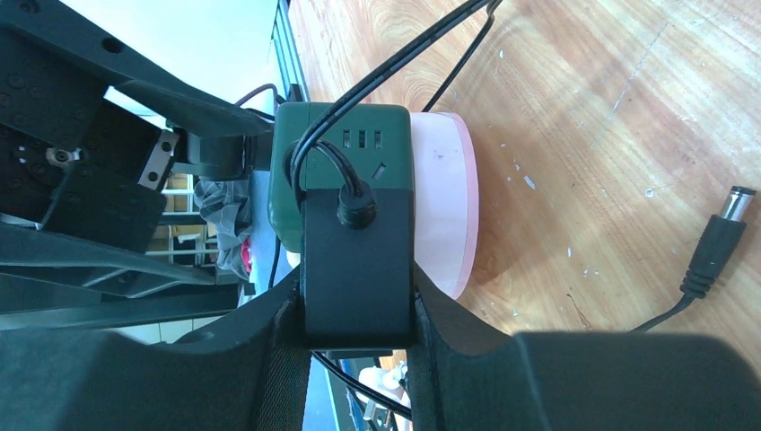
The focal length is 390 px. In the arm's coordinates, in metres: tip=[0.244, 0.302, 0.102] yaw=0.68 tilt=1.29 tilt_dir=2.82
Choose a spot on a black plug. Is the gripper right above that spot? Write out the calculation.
Black plug: pixel (725, 228)
Spot straight below the gripper: (451, 261)
Gap right in the image ~ 0.084 m
Gap up in the image ~ 0.012 m
Image right, in the arm's axes = (cos(yaw), sin(yaw)) = (cos(0.68), sin(0.68)) = (0.778, 0.629)
Image up, in the arm's axes = (-sin(yaw), cos(yaw)) = (-0.629, 0.778)
Move = gap right * image right + gap up * image up = 0.084 * (0.778, 0.629) + 0.012 * (-0.629, 0.778) = (0.058, 0.062) m
Target = tip + move = (0.244, 0.302) + (0.058, 0.062) = (0.302, 0.364) m
Length of the move = sqrt(0.058**2 + 0.062**2) = 0.085 m
Lined up (within 0.02 m)? 0.085 >= 0.02, so no
